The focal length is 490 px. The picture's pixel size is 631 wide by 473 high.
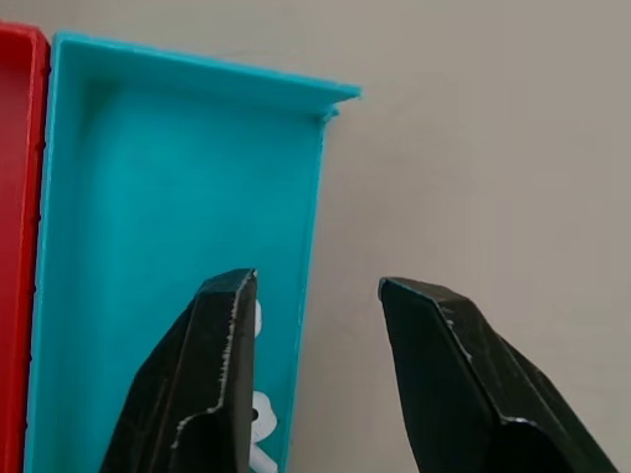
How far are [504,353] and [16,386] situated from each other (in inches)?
4.44

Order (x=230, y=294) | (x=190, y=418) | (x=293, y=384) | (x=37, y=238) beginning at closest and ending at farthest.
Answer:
(x=190, y=418) → (x=230, y=294) → (x=37, y=238) → (x=293, y=384)

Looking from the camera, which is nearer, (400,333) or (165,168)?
(400,333)

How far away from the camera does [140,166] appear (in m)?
0.141

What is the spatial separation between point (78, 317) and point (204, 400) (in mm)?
95

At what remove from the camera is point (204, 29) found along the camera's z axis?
14.7cm

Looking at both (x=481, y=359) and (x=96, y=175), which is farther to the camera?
(x=96, y=175)

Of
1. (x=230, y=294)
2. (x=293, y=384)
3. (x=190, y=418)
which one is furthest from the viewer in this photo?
(x=293, y=384)

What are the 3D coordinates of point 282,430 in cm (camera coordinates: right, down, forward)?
(-1.1, 6.2, 15.3)

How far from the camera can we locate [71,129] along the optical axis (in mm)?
120

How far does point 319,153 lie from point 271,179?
0.059ft

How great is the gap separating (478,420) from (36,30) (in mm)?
118

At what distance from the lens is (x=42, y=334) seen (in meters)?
0.114

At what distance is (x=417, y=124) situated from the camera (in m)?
0.169

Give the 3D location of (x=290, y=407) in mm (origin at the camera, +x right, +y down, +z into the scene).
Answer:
(-8, 54, 153)

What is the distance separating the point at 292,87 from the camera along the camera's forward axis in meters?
0.131

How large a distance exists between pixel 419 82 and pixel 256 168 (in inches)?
2.51

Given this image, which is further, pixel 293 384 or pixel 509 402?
pixel 293 384

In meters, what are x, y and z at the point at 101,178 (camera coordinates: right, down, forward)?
(-0.061, -0.017, 0.137)

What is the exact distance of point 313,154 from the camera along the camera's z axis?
0.506 ft

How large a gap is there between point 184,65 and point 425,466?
10.3 centimetres

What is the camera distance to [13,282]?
131 mm

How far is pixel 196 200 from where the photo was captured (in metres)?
0.146
